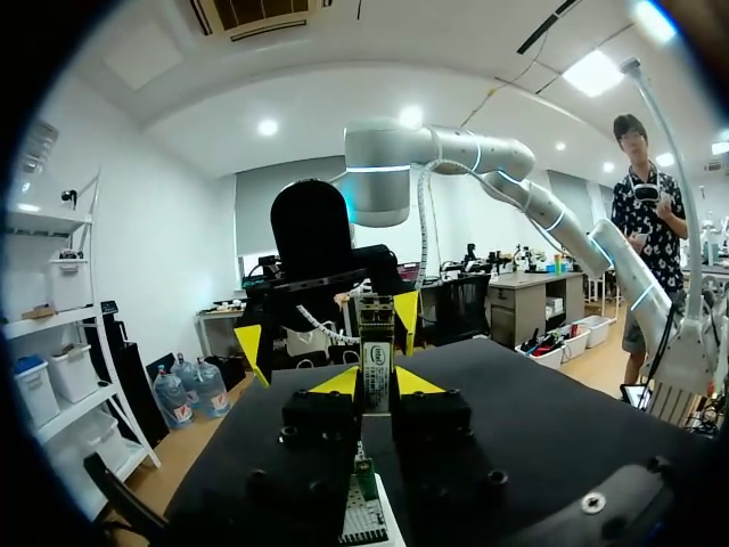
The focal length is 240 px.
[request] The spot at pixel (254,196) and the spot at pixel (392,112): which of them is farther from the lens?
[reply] The spot at pixel (254,196)
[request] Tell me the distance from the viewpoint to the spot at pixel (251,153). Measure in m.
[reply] 2.38 m
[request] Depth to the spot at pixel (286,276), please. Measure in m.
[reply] 0.21 m
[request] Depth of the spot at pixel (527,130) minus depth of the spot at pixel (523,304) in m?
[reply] 0.44 m
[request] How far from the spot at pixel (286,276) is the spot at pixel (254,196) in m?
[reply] 3.38 m
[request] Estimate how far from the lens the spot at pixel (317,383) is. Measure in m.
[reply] 0.53 m
